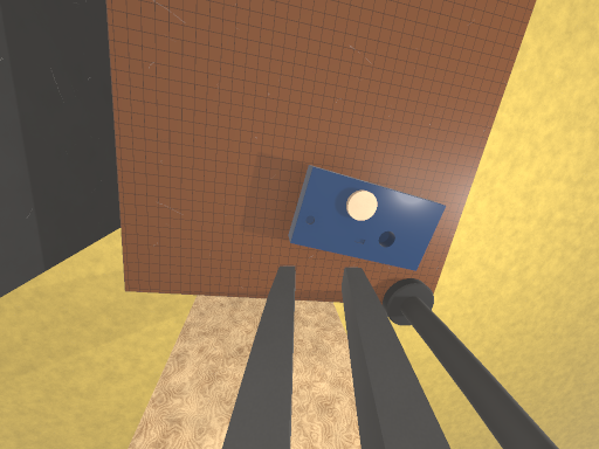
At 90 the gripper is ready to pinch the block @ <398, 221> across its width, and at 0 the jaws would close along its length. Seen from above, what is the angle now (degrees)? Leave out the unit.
15
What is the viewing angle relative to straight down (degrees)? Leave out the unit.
19
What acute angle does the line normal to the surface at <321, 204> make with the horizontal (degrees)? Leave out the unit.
90
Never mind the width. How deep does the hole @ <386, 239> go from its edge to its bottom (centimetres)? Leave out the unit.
2
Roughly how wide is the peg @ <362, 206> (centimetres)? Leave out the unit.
4
